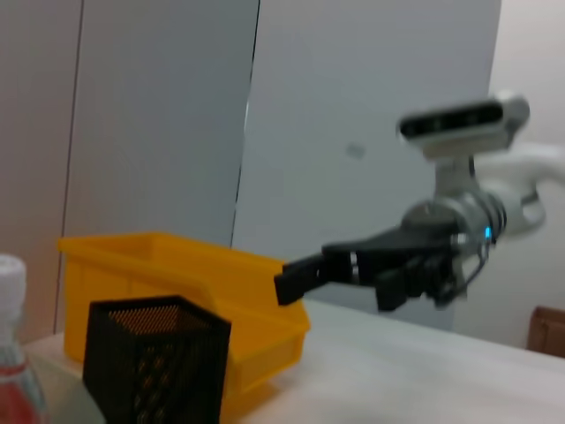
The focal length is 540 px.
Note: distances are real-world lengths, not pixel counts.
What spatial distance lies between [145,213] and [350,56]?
44.6 cm

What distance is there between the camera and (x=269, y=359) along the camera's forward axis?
470mm

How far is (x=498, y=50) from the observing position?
7.601ft

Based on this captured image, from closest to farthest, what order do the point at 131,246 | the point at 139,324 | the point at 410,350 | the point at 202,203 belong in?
the point at 139,324
the point at 131,246
the point at 410,350
the point at 202,203

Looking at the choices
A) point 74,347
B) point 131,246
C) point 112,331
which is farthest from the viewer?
point 131,246

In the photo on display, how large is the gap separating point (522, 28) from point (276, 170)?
1.846m

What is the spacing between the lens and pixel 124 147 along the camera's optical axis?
0.657 metres

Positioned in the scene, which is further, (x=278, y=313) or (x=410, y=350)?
(x=410, y=350)

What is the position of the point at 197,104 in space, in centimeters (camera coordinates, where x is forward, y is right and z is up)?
(79.1, -11.6, 16.2)

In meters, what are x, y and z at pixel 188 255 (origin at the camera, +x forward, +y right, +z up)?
(0.606, -0.099, -0.046)

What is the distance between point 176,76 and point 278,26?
0.272 meters

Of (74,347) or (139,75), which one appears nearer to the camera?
(74,347)

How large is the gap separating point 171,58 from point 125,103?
0.111 metres

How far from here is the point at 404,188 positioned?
3.003ft

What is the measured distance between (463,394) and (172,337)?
0.373 m

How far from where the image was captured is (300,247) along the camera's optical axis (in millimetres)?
946

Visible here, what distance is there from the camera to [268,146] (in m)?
0.941

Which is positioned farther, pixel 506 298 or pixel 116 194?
pixel 506 298

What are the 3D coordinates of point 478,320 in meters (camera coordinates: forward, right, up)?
(2.493, 0.931, -0.485)

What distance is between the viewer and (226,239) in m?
0.943

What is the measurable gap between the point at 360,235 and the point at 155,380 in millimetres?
644

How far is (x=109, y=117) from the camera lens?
2.047ft

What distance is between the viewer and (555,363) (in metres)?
0.718
